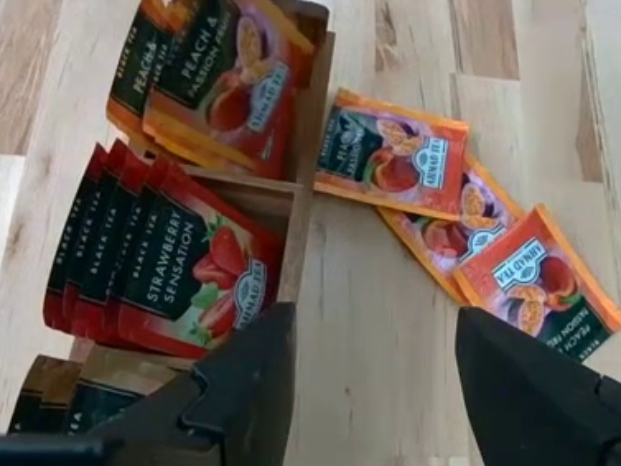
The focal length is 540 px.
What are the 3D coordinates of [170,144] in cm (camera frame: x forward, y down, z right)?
(21.9, -3.6, -5.6)

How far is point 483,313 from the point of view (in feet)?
0.329

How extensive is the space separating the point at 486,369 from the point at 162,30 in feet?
0.657

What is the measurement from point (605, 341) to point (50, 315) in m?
0.253

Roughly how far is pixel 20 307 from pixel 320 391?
0.463ft

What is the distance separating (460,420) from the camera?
0.246 meters

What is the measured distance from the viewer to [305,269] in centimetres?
26.4

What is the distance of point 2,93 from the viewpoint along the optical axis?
281 millimetres

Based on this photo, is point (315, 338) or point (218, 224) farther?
point (315, 338)

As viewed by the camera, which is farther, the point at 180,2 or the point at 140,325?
the point at 180,2

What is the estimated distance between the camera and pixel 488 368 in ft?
0.289

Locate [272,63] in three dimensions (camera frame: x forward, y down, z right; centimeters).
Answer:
(24.0, -7.6, -1.7)

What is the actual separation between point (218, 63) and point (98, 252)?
9.3 cm

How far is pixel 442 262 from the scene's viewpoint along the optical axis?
0.265m

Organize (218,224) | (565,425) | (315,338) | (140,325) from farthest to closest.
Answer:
(315,338), (218,224), (140,325), (565,425)

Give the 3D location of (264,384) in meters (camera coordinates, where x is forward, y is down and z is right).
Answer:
(0.073, 0.021, -0.006)

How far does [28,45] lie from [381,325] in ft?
0.777

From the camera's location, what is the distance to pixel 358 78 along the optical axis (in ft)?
0.995

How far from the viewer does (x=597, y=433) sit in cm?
5.9

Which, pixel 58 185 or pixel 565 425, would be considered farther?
pixel 58 185

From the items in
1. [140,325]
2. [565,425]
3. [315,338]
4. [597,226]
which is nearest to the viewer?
[565,425]

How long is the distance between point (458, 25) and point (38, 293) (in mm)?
275

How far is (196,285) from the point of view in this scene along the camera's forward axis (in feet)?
0.680
